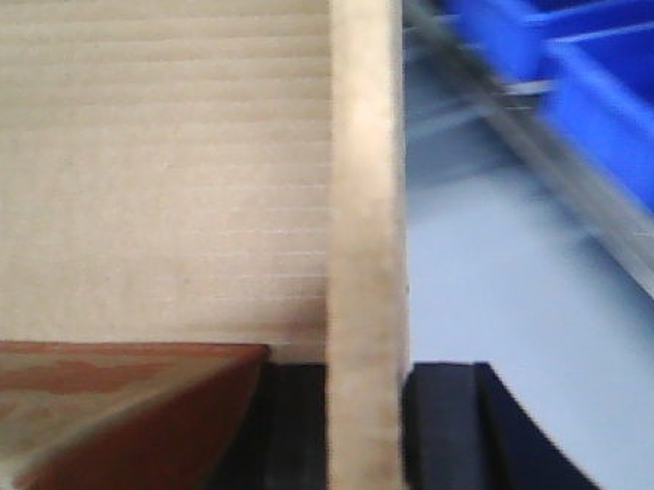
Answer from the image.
Question: Check whether the spot at pixel (365, 115) lies at a greater depth than the spot at pixel (63, 103). Reply YES or NO.
Answer: NO

Question: Check whether the spot at pixel (236, 87) lies at a greater depth than the spot at pixel (75, 462). Reply YES or NO.
Answer: YES

Question: Tell me if the spot at pixel (52, 173) is nearer to the camera than 20 inches. Reply YES or NO.
Answer: YES

Question: depth from camera for the spot at pixel (140, 45)
Use a full sentence.
Answer: From the lens, the spot at pixel (140, 45) is about 11.1 inches away.

Question: how far between the spot at pixel (52, 173) and the spot at pixel (75, 462)
Use a full sentence.
Answer: Going straight from the spot at pixel (52, 173) to the spot at pixel (75, 462) covers 6.4 inches.

Question: Depth to the spot at pixel (64, 24), please. Use a full sentence.
Answer: The distance from the camera to the spot at pixel (64, 24) is 11.5 inches.

Question: How far does the spot at pixel (365, 115) sit from the spot at pixel (64, 24)? Use a full sentence.
Answer: A straight line from the spot at pixel (64, 24) to the spot at pixel (365, 115) would be 9.3 inches long.

